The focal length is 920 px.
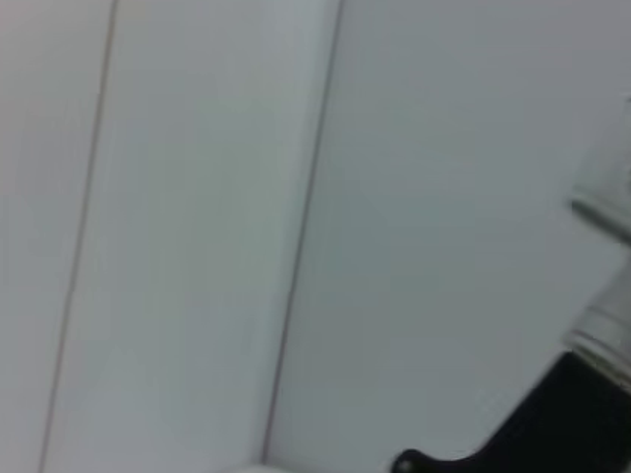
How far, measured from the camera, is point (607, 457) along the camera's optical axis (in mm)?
420

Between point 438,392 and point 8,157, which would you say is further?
point 438,392

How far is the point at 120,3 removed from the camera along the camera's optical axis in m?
0.681

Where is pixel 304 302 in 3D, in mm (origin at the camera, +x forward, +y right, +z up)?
(1042, -12, -76)

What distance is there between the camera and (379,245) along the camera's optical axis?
3.332ft

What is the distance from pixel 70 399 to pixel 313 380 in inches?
15.32

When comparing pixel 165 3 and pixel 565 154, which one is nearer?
pixel 165 3

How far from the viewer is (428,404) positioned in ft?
3.216

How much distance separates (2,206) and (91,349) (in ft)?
0.520

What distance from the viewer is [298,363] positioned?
1.039m

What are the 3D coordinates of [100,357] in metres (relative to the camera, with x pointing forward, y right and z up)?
(0.718, -0.169, -0.096)

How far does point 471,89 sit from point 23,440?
58.5cm

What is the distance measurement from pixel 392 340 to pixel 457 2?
0.366m

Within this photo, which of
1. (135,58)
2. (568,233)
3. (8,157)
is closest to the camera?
(8,157)

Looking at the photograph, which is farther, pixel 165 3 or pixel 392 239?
pixel 392 239

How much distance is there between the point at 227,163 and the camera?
866mm

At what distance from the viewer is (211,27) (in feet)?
2.639

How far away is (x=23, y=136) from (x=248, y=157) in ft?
1.073

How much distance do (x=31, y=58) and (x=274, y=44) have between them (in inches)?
14.13

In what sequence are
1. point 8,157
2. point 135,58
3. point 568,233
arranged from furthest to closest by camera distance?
point 568,233
point 135,58
point 8,157

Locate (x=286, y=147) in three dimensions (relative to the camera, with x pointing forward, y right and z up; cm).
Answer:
(98.2, -3.1, 9.5)

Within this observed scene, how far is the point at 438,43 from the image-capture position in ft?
3.285

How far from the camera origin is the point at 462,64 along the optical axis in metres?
0.991
